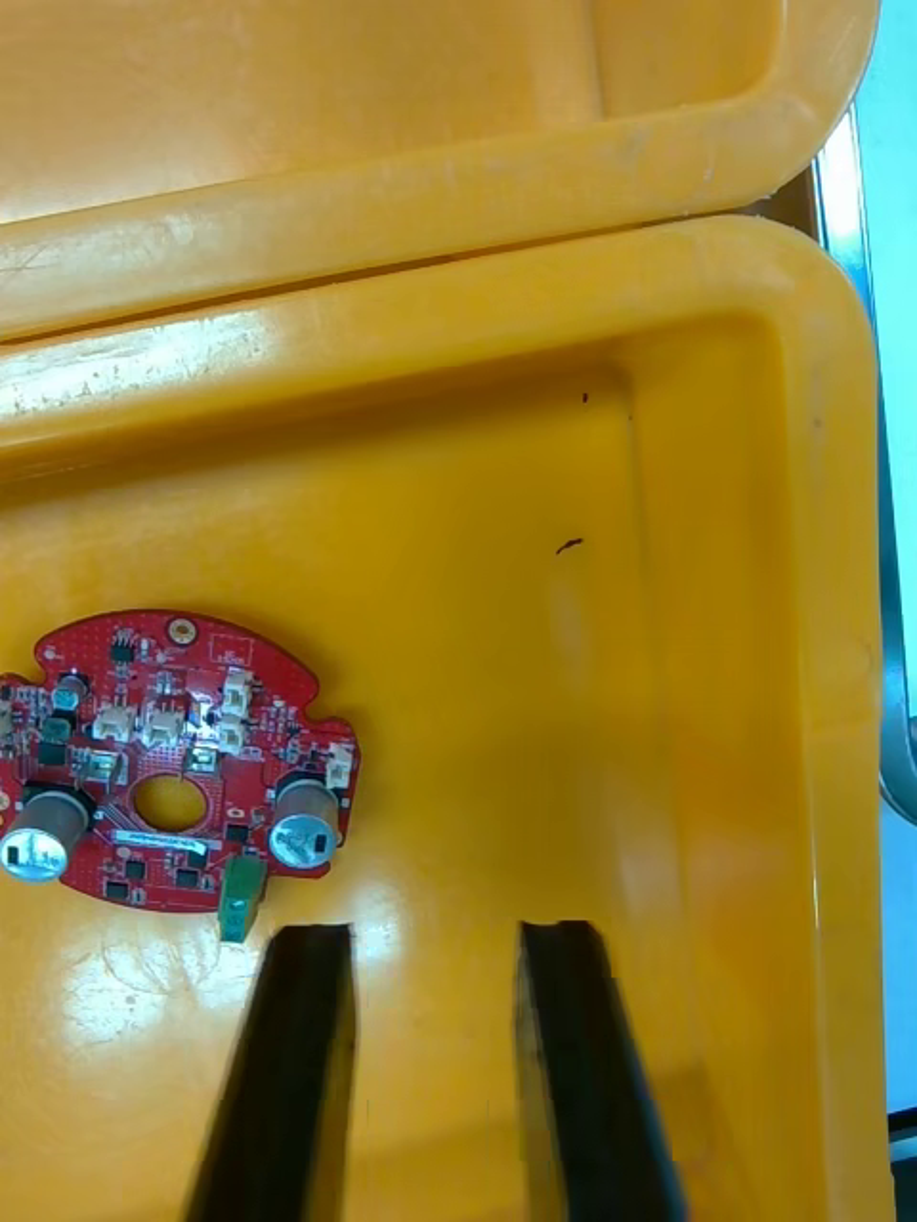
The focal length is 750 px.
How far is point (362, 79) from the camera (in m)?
0.163
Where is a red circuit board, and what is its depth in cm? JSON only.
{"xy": [230, 715], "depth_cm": 18.4}
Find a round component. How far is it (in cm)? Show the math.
Pixel: (306, 821)
Edges: (299, 867), (311, 780)
Span in pixels = sqrt((311 - 299)^2 + (867 - 780)^2) = 88 px
Physical span: about 2.1 cm
Distance = focal length * physical span / span in pixels = 750 * 2.1 / 88 = 17.9 cm
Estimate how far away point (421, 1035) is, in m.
0.228
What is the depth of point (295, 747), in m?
0.189
